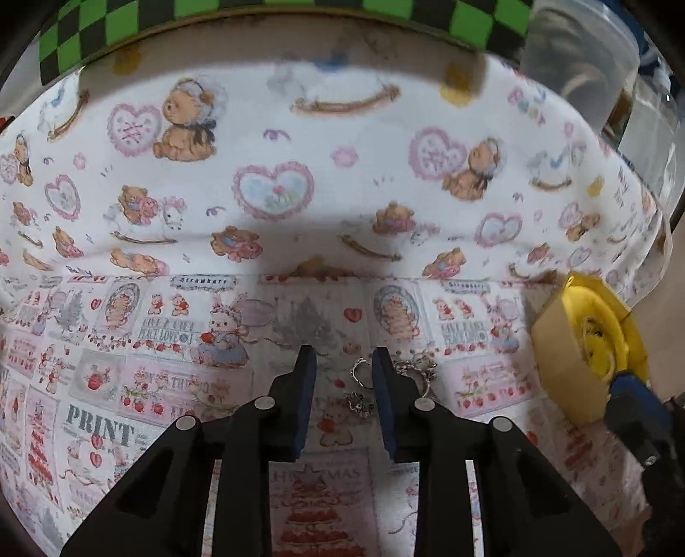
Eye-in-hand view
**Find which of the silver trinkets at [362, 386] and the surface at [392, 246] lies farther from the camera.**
the surface at [392, 246]

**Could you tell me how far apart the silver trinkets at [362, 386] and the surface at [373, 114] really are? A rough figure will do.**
12 cm

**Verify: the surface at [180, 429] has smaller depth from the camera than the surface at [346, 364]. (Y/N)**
Y

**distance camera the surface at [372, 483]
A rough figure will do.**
9 cm

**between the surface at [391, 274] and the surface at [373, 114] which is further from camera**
the surface at [391, 274]

